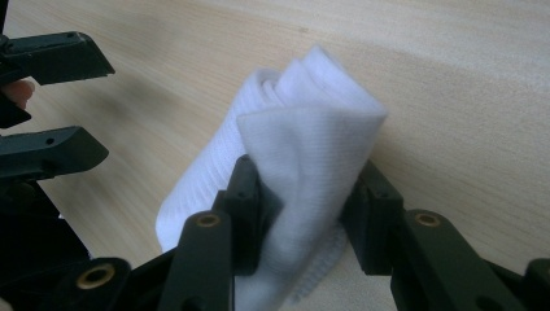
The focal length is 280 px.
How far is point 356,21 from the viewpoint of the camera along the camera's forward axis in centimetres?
10.7

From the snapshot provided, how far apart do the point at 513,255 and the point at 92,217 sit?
0.24 metres

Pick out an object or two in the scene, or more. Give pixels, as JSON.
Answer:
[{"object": "bunched fabric", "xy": [305, 141]}]

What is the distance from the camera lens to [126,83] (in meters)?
0.18

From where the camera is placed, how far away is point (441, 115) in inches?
3.69

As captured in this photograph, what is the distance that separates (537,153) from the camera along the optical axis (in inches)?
3.22

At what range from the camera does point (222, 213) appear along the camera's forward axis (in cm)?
6.9

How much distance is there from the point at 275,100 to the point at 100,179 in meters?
0.17

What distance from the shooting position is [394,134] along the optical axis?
10.1 cm

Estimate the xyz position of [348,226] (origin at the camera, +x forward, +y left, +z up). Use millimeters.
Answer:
(83, -22, -21)

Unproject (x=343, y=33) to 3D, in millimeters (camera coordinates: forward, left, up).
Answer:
(110, -27, 48)

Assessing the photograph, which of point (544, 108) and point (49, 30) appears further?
point (49, 30)

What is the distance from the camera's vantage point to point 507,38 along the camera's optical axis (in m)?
0.08

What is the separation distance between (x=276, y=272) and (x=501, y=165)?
2.98 inches

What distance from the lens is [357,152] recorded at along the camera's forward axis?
76 mm

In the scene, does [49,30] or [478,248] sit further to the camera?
[49,30]

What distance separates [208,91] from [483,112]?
0.12 meters

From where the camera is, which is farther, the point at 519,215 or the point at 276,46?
the point at 276,46
